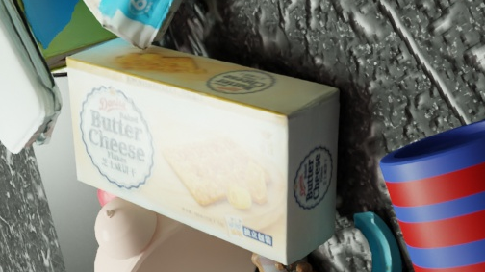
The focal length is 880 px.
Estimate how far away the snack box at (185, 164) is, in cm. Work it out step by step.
Edges: (71, 121), (335, 182)
Physical span ≈ 18.9 cm
Span in the image = √((335 - 71)² + (182 - 121)²) = 271 px
Distance from the camera = focal length · physical span / span in the image = 880 · 18.9 / 271 = 61.4 cm
